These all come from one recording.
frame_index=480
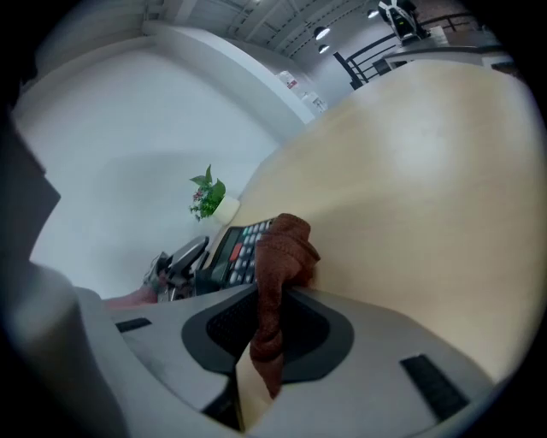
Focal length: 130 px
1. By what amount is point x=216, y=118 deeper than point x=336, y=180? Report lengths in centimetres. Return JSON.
{"result_cm": 53.7}
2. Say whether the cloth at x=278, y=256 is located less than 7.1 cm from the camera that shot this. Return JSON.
{"result": false}
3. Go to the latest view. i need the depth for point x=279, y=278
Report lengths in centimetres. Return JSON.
{"result_cm": 9.3}
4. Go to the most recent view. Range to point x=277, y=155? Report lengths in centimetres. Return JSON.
{"result_cm": 58.4}
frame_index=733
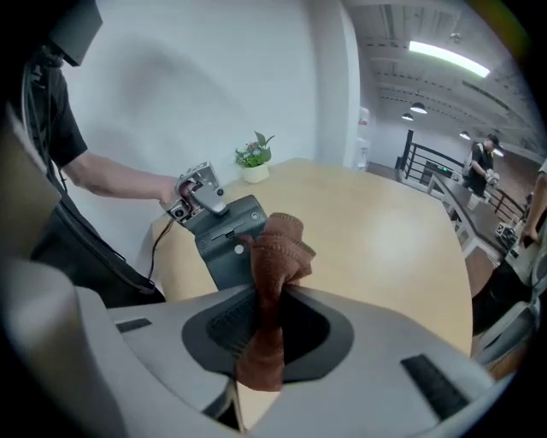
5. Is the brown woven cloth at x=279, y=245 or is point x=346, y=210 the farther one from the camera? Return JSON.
{"result": "point x=346, y=210"}
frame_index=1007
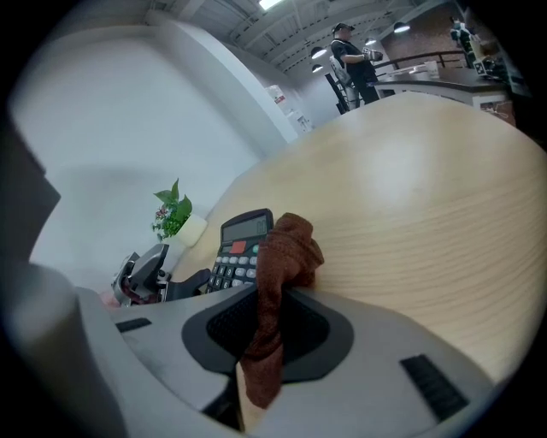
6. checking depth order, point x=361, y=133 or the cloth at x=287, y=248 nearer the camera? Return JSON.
{"result": "cloth at x=287, y=248"}
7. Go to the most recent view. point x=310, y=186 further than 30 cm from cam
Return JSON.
{"result": false}
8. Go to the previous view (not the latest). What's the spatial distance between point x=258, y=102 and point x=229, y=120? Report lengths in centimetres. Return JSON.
{"result_cm": 21.6}
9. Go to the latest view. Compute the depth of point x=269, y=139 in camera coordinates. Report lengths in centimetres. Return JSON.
{"result_cm": 105.8}
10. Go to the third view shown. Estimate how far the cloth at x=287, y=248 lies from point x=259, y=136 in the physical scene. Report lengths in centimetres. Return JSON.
{"result_cm": 122.1}
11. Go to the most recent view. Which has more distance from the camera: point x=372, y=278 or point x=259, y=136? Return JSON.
{"result": "point x=259, y=136"}
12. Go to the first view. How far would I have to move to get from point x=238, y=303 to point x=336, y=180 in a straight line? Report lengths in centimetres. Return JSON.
{"result_cm": 19.2}
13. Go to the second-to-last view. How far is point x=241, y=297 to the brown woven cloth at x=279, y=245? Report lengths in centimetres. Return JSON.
{"result_cm": 4.7}
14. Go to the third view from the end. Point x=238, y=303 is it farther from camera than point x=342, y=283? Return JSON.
{"result": false}
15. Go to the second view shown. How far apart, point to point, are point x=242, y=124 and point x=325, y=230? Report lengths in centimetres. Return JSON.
{"result_cm": 63.4}
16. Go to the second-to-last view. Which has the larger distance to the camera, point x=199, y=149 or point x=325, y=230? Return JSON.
{"result": "point x=199, y=149"}
